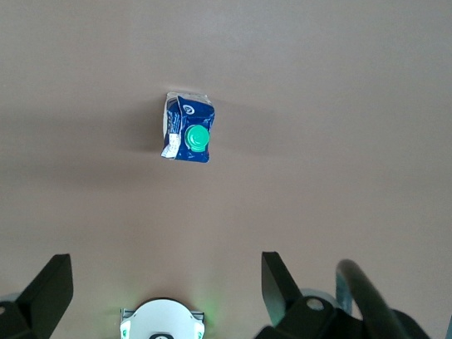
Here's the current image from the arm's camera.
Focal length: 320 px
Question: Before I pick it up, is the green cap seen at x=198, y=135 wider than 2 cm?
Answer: yep

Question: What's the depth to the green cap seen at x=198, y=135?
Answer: From the lens, the green cap seen at x=198, y=135 is about 42.8 cm away.

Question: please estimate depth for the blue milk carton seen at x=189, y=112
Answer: Looking through the camera, the blue milk carton seen at x=189, y=112 is about 43.8 cm away.

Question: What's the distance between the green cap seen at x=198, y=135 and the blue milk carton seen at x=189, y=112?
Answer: The distance of the green cap seen at x=198, y=135 from the blue milk carton seen at x=189, y=112 is about 3.5 cm.

